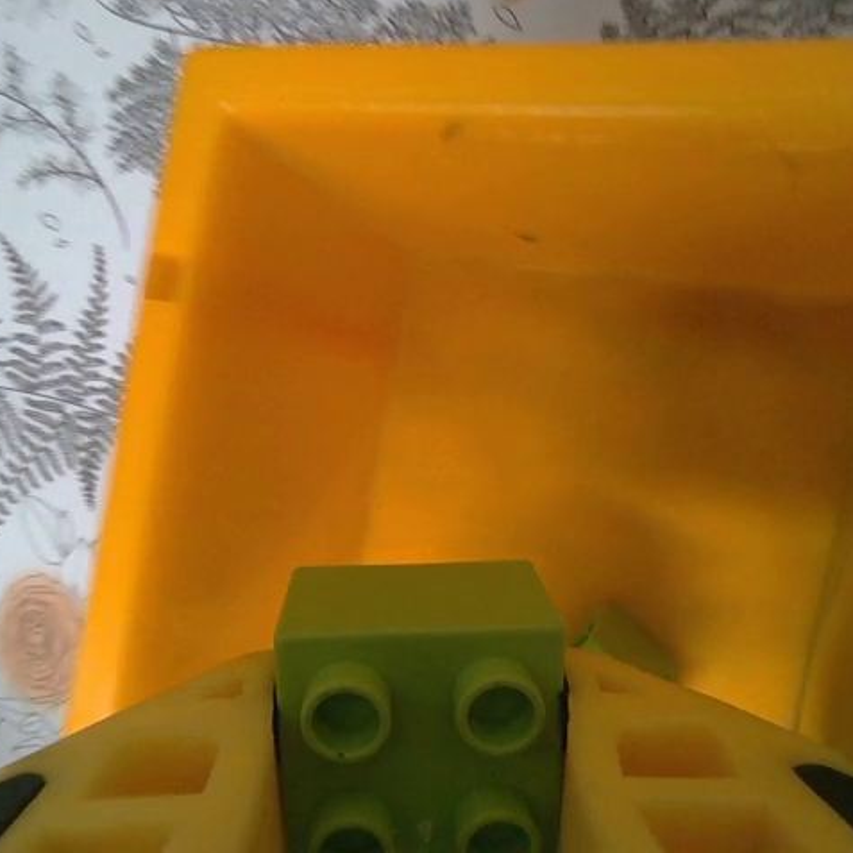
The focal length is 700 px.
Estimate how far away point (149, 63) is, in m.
0.207
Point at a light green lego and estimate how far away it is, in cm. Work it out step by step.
Location: (419, 655)
Edges: (274, 707), (567, 707)
Size in pixels = 567 − 274 = 293 px
Actual size ≈ 3.1 cm
Depth = focal length × actual size / size in pixels = 700 × 3.1 / 293 = 7.4 cm
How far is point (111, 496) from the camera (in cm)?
10.3
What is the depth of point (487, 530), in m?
0.161
